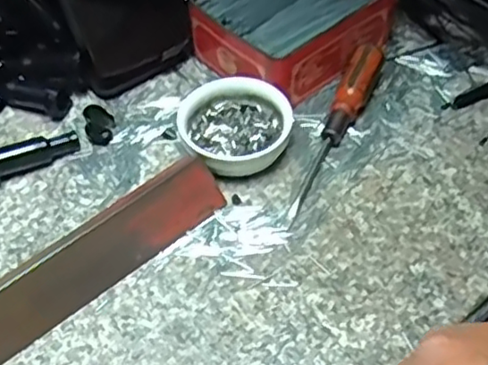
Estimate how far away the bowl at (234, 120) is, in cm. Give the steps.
Edge pixels: (176, 125), (293, 125)
Real span across the line of sight ≈ 7.7 cm
Span in the image = 293 − 176 = 117 px
Focal length ≈ 660 px
Depth = focal length × real span / span in the image = 660 × 7.7 / 117 = 43.4 cm
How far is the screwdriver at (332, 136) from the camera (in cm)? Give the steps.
Edge pixels: (373, 44), (290, 225)
Real span across the line of sight ≈ 12.9 cm
Span in the image = √((373 − 290)² + (225 − 44)²) = 199 px
Depth = focal length × real span / span in the image = 660 × 12.9 / 199 = 42.8 cm
